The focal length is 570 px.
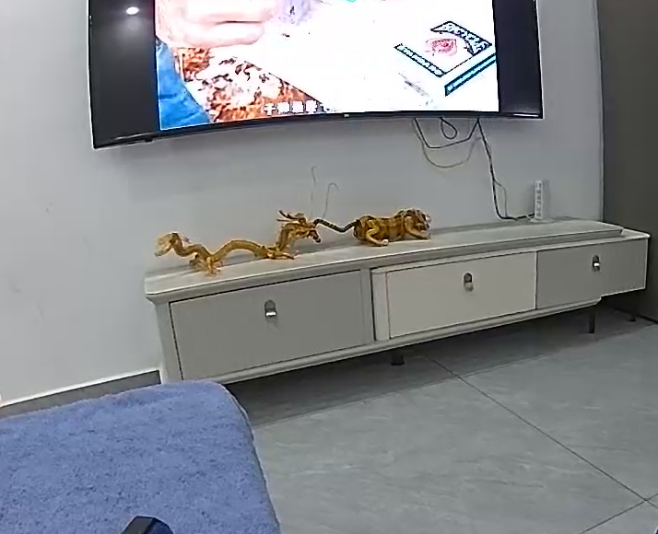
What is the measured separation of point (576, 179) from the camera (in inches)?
86.30

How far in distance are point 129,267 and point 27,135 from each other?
54.2 cm

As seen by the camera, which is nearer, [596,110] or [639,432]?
[639,432]

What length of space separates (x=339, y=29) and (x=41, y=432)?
151.6 cm

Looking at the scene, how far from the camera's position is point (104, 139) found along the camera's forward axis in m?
1.545

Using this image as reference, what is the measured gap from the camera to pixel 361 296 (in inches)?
65.33

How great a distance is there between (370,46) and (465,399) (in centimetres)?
115.1

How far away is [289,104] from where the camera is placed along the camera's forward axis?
1.705m

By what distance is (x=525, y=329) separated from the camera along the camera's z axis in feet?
6.886

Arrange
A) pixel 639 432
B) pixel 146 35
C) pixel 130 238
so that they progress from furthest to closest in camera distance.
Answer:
pixel 130 238 → pixel 146 35 → pixel 639 432

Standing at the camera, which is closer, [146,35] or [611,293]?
[146,35]

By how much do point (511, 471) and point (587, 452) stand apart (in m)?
0.213

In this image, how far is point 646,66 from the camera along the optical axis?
6.211 ft

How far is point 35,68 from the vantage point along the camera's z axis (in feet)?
4.940

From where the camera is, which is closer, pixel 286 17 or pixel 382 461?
pixel 382 461

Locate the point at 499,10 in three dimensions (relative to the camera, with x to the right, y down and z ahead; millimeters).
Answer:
(576, -961, 1861)

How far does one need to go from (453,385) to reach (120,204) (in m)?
1.168

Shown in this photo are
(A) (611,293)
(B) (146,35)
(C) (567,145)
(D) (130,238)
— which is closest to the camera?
(B) (146,35)

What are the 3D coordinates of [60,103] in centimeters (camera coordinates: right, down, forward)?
(-82.5, -52.1, 155.0)

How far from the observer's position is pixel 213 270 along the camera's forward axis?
1.611 m

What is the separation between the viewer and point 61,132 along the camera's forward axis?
1.568 m

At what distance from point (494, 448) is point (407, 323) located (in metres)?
0.537

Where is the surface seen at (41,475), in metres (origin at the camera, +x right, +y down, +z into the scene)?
(-0.286, 0.186, 0.474)
